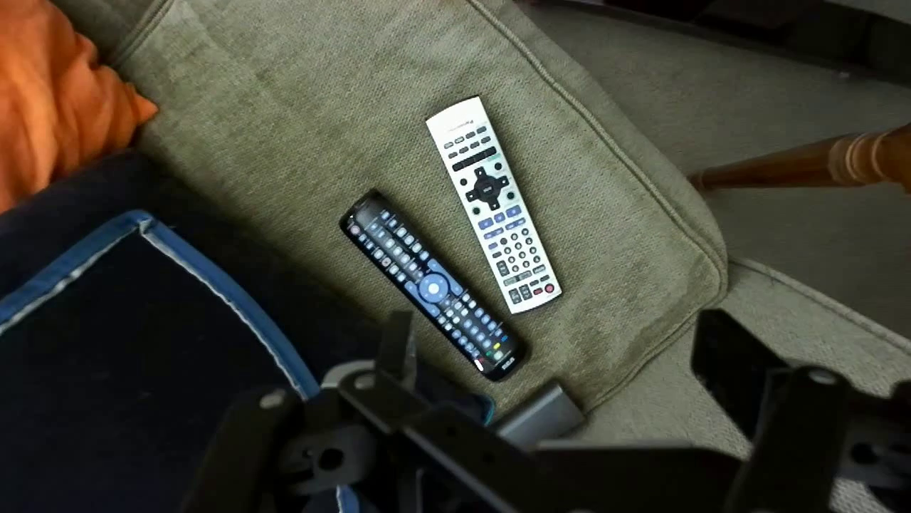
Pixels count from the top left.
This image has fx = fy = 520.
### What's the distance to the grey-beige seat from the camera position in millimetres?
approx. 471 mm

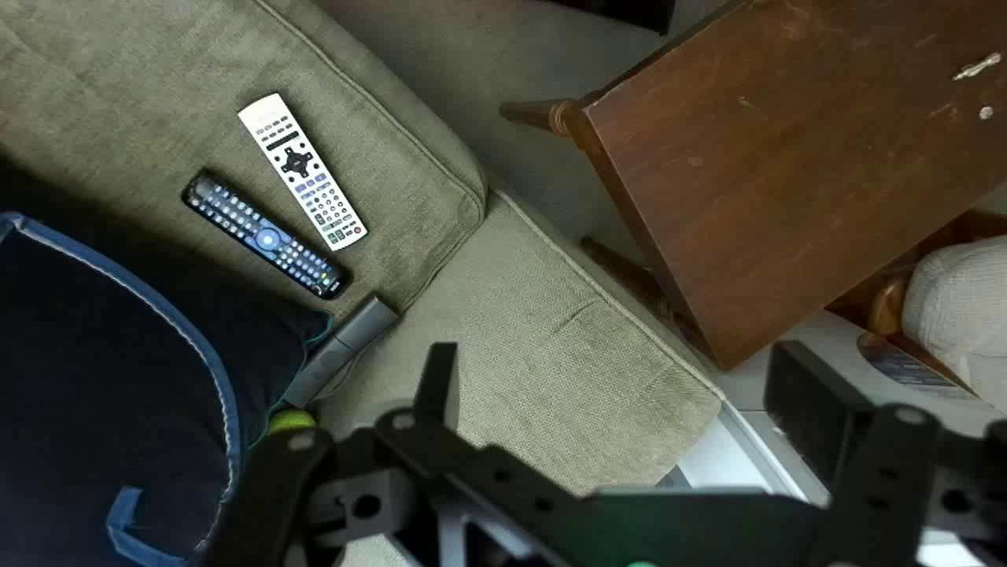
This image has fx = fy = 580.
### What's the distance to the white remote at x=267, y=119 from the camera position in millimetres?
approx. 646 mm

